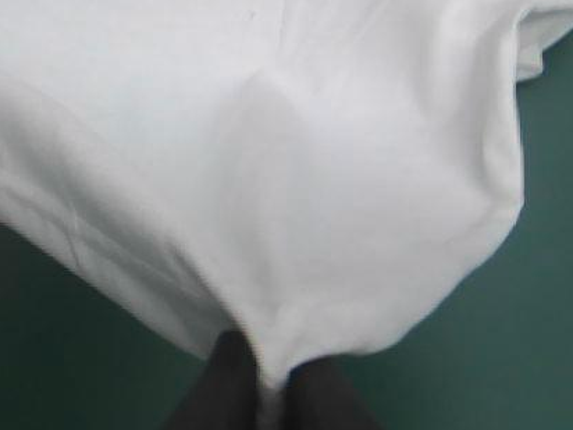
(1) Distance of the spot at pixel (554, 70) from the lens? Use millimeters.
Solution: 324 millimeters.
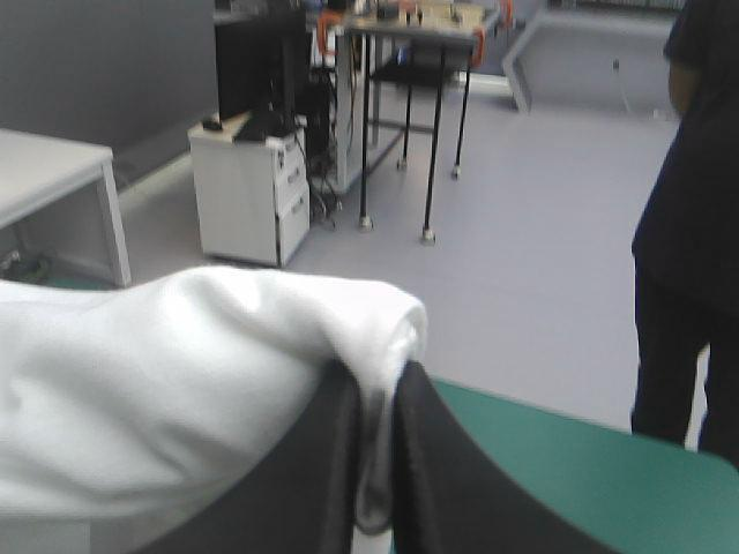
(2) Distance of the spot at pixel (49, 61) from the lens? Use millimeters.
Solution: 2842 millimeters.
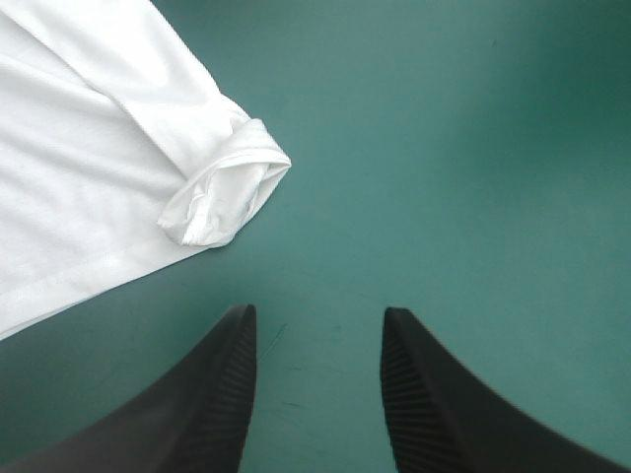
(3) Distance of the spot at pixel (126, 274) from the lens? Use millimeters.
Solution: 298 millimeters.
